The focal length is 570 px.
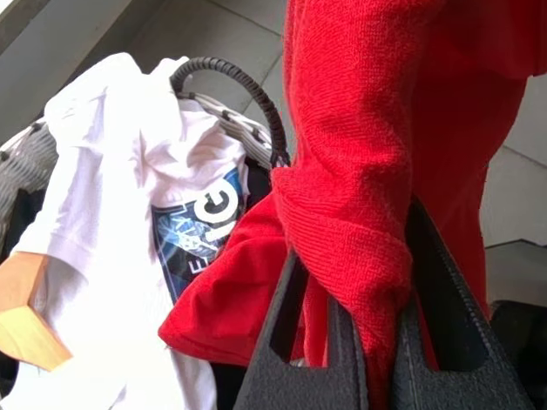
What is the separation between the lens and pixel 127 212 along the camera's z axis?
1.817 feet

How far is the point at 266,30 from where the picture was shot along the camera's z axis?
3.465 ft

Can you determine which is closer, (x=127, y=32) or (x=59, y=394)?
(x=59, y=394)

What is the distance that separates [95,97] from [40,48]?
0.999 feet

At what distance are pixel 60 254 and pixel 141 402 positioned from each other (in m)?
0.161

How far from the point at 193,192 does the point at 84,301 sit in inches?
5.86

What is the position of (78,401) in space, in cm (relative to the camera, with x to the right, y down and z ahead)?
(-16.7, 17.0, 49.3)

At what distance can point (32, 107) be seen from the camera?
0.863m

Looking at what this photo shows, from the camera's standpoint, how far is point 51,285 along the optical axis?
1.812 feet

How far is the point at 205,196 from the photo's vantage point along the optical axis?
575 millimetres

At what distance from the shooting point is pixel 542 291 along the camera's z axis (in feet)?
2.082

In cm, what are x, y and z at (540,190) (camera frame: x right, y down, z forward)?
(47.6, -2.6, 97.7)

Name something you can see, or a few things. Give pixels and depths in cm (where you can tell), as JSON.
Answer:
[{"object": "soft white shirt", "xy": [118, 190], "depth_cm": 56.1}, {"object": "blocky tan wooden hanger", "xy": [15, 320]}]

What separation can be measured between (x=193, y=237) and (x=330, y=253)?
466 millimetres

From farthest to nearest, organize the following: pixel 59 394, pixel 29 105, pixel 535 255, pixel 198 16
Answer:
pixel 198 16 > pixel 29 105 > pixel 535 255 > pixel 59 394

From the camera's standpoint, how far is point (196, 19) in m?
1.054

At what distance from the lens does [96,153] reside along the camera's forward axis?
22.33 inches
